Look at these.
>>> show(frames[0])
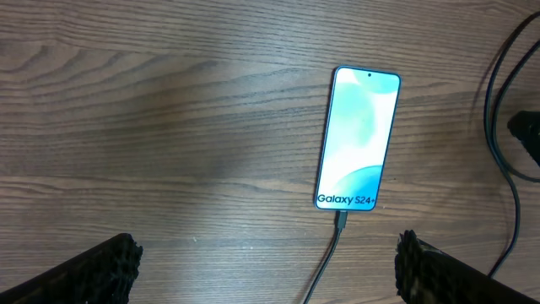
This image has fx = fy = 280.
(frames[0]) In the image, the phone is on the right.
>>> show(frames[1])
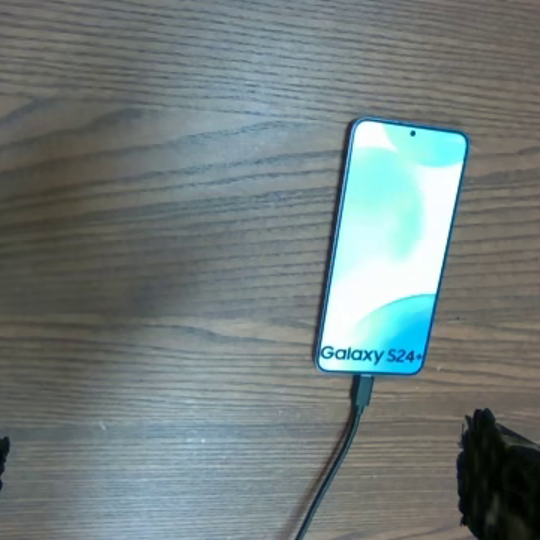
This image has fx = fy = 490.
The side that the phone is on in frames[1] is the right.
